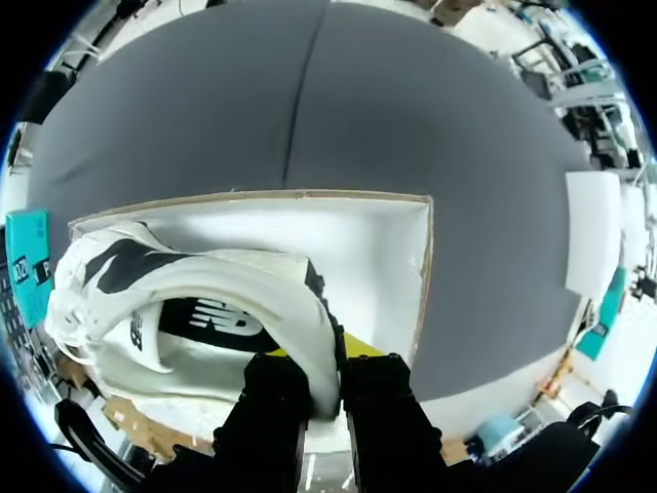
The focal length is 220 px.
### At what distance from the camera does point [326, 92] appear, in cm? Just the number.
20.2

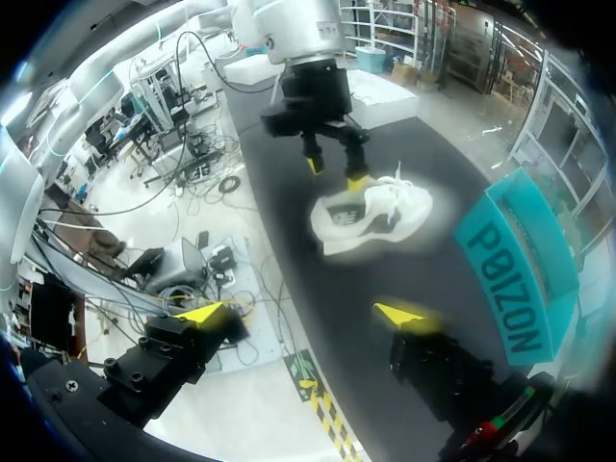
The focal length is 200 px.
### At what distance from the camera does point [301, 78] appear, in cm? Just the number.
18.1

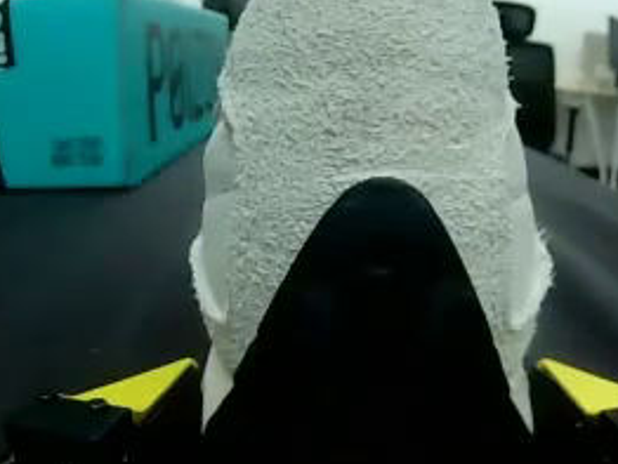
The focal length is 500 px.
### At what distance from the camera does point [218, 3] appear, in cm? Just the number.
248.1

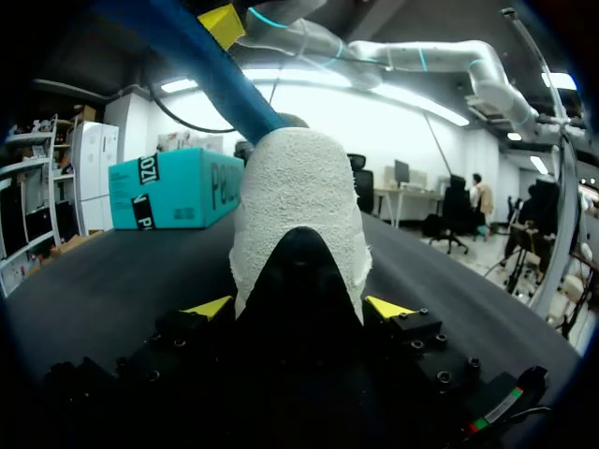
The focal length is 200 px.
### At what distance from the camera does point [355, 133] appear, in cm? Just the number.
293.6

